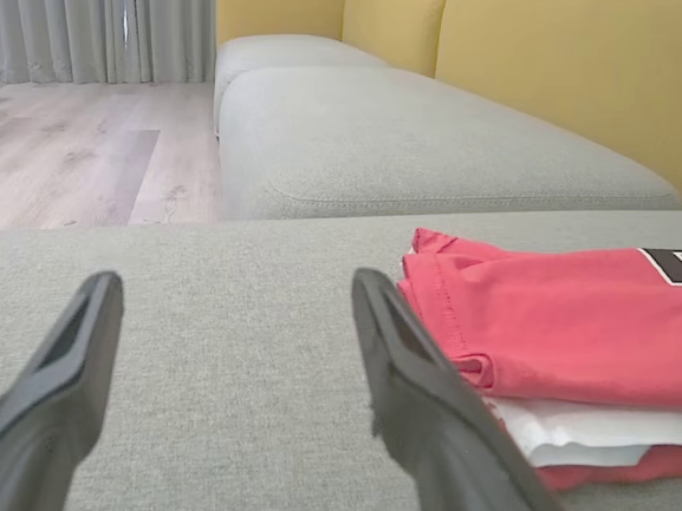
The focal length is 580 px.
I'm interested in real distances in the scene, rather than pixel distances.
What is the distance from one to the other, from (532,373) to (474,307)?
0.230ft

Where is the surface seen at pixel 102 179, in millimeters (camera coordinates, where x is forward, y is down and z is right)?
(1701, -237, -741)

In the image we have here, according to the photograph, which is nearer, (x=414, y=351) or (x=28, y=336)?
(x=414, y=351)

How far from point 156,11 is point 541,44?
112.09 inches

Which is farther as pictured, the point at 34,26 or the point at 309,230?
the point at 34,26

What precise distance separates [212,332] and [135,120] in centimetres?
240.8

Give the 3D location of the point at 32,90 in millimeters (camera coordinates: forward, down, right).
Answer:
(3122, -985, -1810)

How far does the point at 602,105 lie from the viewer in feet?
3.332

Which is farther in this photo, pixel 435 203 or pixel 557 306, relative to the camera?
pixel 435 203

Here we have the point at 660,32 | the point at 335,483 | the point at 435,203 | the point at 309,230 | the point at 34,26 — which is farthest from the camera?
the point at 34,26

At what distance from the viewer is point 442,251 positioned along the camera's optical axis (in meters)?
0.358

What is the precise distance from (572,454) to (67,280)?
0.297 meters

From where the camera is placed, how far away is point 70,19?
127.67 inches

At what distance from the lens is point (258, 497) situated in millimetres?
222

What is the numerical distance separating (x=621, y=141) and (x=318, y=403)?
863 mm

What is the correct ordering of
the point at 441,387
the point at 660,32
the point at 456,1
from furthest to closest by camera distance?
the point at 456,1, the point at 660,32, the point at 441,387

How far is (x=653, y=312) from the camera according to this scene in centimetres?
30.8

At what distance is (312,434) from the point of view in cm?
25.2

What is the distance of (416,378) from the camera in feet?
0.266

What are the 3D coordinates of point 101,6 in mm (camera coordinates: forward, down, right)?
(3261, -1522, -1441)

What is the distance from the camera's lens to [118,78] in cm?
344.6

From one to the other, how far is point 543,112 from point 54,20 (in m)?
3.166

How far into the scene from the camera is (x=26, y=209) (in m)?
1.436
